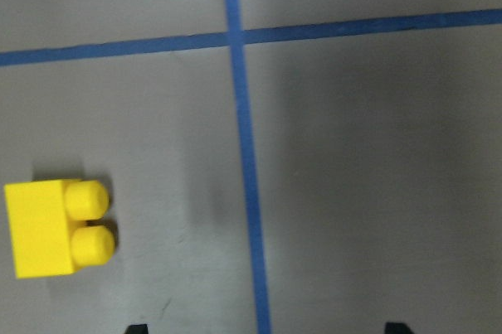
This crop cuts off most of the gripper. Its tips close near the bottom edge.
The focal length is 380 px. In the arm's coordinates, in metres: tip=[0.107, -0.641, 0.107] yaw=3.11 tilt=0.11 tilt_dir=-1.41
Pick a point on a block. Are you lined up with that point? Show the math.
Block: at (55, 243)
Going straight down, the gripper lands at: (261, 271)
Gap right in the picture ≈ -0.130 m
Gap up in the picture ≈ 0.027 m
Picture right, in the arm's axes = (cos(yaw), sin(yaw)) = (cos(3.11), sin(3.11)) = (-1.000, 0.032)
Picture up, in the arm's axes = (-sin(yaw), cos(yaw)) = (-0.032, -1.000)
Move = gap right * picture right + gap up * picture up = -0.130 * (-1.000, 0.032) + 0.027 * (-0.032, -1.000) = (0.129, -0.031) m
Goal = tip + move = (0.107, -0.641) + (0.129, -0.031) = (0.236, -0.672) m
Distance to move = sqrt(0.129^2 + (-0.031)^2) = 0.133 m
Lined up (within 0.02 m)? 0.133 >= 0.02, so no
